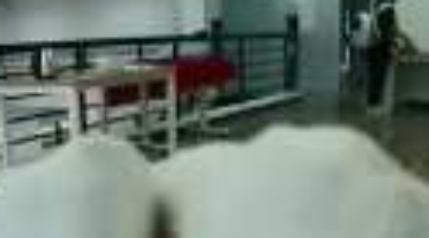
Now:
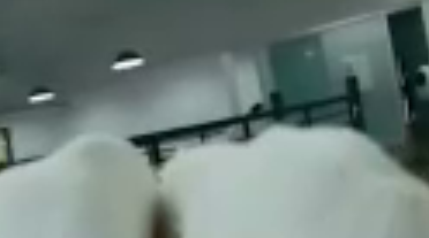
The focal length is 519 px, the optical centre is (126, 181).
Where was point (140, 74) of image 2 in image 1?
out of view
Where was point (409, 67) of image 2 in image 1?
[352, 14]
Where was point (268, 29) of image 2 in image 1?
out of view
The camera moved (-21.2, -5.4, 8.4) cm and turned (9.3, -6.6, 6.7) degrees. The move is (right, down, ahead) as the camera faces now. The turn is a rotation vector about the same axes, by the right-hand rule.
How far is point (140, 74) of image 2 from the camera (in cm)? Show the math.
Same point in image 1: out of view, so can't triangulate
Depth by eye ≈ 501.4 cm
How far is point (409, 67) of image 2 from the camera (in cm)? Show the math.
Same point in image 1: (352, 14)
Lens distortion: too large to triangulate
Depth by eye ≈ 500.5 cm
